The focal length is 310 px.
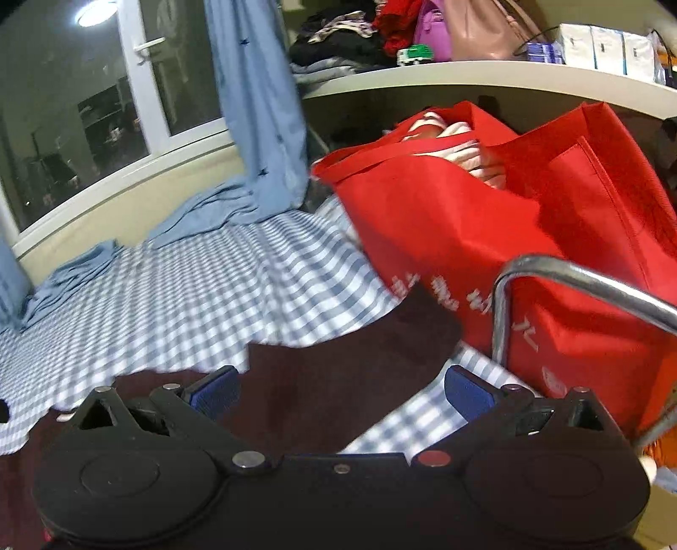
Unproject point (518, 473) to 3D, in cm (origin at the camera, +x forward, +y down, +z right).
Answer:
(4.6, 3.4, 3.3)

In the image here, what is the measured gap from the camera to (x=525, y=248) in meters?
0.28

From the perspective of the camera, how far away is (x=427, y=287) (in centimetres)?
42.0

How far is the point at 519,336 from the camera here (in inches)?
12.73

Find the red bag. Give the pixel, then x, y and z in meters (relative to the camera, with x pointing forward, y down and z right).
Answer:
[466, 220], at (0.315, -0.077, 0.131)

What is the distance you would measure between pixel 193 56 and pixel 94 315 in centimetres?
108.3

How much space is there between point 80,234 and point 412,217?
1.27m

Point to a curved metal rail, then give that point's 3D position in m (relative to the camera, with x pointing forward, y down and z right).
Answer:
[571, 275], at (0.197, -0.013, 0.175)

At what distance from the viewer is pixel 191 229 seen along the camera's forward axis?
1.01 m

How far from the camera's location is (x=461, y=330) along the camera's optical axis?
1.341 ft

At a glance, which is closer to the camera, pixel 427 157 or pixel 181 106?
pixel 427 157

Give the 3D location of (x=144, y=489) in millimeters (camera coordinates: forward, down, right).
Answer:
(40, 35, -36)

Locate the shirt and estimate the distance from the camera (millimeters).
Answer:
[360,364], 439 millimeters

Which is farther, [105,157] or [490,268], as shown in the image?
[105,157]

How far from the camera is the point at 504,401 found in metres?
0.08

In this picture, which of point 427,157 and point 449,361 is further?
point 449,361

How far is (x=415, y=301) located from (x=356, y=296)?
0.464 ft

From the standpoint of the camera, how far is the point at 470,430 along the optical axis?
0.214ft

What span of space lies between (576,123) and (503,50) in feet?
1.34

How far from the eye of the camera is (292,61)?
3.002 feet
